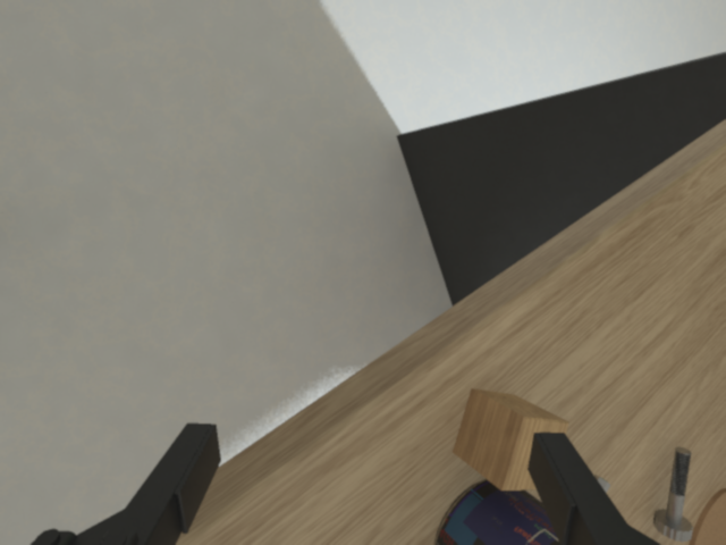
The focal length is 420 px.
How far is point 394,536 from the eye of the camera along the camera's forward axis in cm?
20.2

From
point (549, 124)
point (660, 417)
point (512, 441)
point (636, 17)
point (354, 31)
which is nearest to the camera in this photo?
point (512, 441)

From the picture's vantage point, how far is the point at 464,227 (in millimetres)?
1172

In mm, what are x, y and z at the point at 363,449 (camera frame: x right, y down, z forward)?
(0, 78, 185)

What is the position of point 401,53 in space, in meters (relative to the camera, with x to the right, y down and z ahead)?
(0.108, -0.623, 1.198)

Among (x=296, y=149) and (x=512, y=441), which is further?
(x=296, y=149)

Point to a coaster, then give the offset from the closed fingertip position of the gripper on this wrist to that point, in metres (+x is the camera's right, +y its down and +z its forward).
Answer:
[711, 522], offset (0.313, 0.172, 0.249)

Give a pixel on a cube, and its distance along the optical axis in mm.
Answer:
(503, 436), 189 mm

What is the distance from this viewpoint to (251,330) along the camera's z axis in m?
1.105

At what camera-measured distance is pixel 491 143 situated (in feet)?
3.105

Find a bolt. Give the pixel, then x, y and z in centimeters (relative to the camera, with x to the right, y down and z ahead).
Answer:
[674,513], at (23.5, 18.2, 31.7)

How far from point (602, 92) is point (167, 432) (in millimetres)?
1174

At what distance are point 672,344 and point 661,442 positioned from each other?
0.078m

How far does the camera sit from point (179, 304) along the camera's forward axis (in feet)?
3.316

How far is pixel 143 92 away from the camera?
2.993 ft

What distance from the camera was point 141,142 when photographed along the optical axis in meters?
0.924

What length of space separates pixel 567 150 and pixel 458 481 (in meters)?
0.756

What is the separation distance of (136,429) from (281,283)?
49.0 cm

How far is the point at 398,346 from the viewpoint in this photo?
0.716 ft

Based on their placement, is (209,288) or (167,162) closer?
(167,162)
